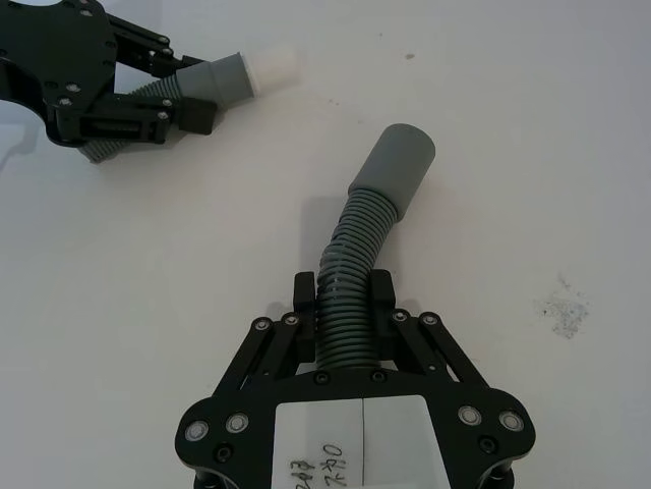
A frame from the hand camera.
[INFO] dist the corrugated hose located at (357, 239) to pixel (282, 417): 8.1 cm
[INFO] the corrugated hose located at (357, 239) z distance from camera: 16.6 cm
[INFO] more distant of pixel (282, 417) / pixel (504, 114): pixel (504, 114)
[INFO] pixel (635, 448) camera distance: 13.3 cm
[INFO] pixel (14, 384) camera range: 16.2 cm
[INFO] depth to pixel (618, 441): 13.4 cm
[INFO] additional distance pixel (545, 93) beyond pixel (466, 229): 3.0 cm
